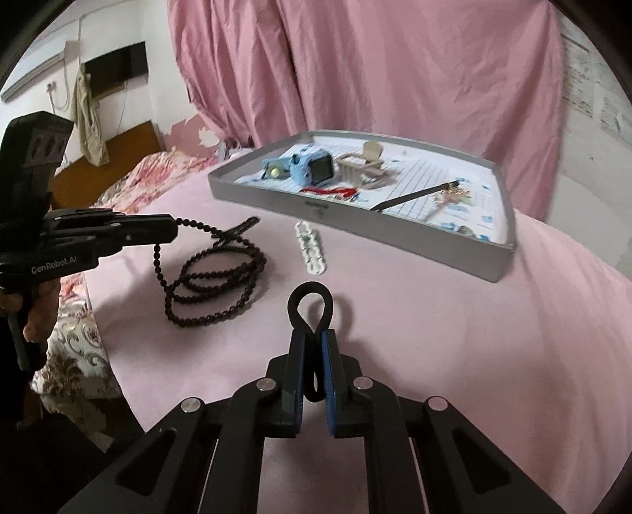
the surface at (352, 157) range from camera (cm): 27.5
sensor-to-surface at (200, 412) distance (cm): 6.2
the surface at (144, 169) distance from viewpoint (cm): 149.0
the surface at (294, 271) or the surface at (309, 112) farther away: surface at (309, 112)
